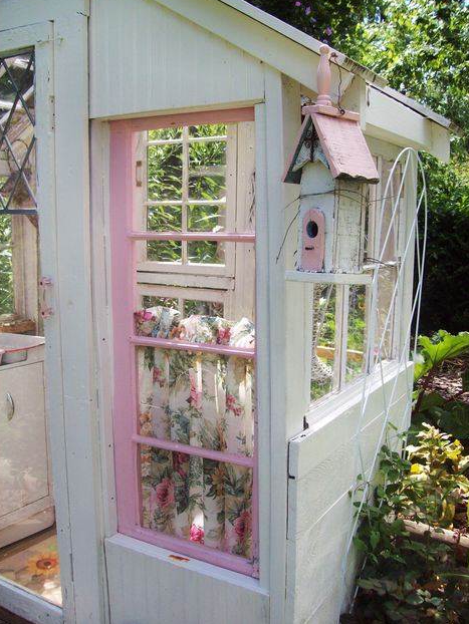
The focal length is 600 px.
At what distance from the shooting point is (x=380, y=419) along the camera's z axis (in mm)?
2983

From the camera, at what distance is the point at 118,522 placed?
2.56 m

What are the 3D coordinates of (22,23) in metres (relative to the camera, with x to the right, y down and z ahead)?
(-0.83, -1.14, 2.37)

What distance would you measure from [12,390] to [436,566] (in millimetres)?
2284

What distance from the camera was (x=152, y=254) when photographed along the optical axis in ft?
9.02

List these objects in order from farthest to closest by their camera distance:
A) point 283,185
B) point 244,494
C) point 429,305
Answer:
point 429,305 > point 244,494 > point 283,185

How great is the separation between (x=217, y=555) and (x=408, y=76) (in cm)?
711

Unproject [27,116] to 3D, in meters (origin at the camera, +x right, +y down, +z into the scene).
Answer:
(-0.85, -0.80, 2.47)

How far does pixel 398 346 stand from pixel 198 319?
1.42 meters

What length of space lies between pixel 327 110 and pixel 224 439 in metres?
1.28

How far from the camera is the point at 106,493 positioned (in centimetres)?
251

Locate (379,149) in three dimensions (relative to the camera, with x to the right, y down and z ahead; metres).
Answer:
(0.68, -0.76, 2.82)

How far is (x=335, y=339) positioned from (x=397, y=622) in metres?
1.24

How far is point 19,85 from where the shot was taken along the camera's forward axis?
2455 mm

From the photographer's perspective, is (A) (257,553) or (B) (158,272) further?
(B) (158,272)

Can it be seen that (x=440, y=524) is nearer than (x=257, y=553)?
No

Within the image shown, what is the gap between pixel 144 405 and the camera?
2.50m

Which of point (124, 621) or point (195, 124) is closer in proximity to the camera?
point (195, 124)

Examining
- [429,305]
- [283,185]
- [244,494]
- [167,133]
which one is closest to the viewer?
[283,185]

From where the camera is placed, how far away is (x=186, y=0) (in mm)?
2010

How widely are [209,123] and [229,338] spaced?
31.4 inches

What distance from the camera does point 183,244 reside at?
2.96 m

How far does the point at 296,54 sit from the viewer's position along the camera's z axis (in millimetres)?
1872
